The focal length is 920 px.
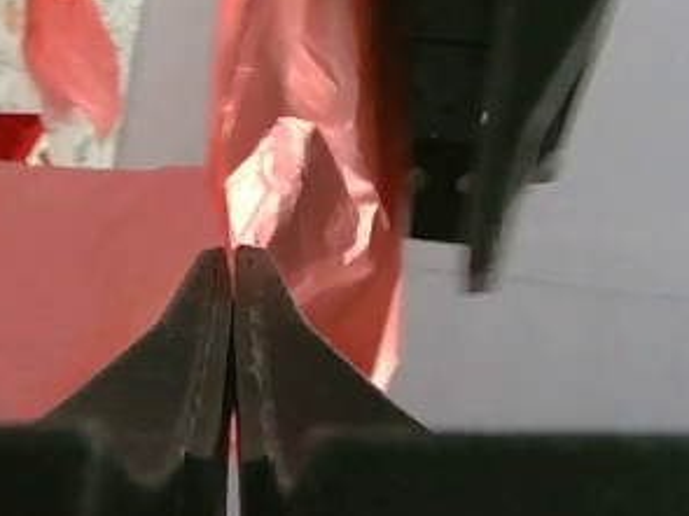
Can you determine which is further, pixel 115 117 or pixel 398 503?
pixel 115 117

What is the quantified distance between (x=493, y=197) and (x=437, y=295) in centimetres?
52.3

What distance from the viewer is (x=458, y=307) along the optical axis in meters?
0.68

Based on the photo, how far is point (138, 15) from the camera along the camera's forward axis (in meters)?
0.75

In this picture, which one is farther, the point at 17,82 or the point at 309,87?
the point at 17,82

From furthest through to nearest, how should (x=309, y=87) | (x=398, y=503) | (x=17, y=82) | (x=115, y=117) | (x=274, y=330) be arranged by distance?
(x=115, y=117), (x=17, y=82), (x=309, y=87), (x=274, y=330), (x=398, y=503)

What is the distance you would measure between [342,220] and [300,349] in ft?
0.23

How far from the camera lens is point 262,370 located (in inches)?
3.73

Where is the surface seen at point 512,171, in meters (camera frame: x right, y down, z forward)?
(0.028, -0.015, 0.160)

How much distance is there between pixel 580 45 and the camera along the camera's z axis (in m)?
0.17

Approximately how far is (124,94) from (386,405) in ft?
2.22

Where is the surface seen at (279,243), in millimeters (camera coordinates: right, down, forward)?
(-11, -3, 154)

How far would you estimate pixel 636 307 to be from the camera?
66.8cm

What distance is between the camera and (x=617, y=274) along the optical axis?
0.68 metres

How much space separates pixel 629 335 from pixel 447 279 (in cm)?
12.8

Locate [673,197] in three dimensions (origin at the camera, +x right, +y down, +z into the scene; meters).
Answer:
(0.235, -0.045, 0.687)

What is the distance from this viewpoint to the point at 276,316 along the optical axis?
0.11m

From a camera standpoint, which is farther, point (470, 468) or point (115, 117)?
point (115, 117)

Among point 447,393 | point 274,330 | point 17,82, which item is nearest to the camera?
point 274,330

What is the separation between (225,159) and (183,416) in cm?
7.2

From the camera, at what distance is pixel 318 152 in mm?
165

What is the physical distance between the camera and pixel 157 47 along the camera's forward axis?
747mm
